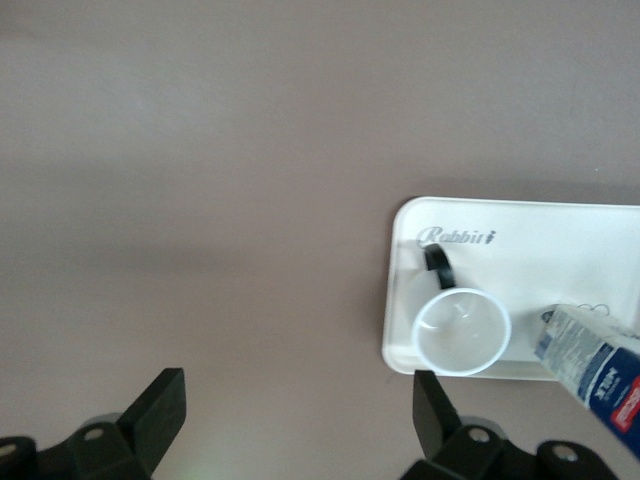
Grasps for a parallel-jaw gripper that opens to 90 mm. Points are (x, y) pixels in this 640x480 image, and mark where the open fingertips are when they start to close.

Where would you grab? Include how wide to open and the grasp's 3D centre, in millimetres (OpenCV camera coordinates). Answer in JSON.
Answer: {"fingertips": [[401, 278], [443, 308]], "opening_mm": 55, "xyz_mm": [101, 50, 395]}

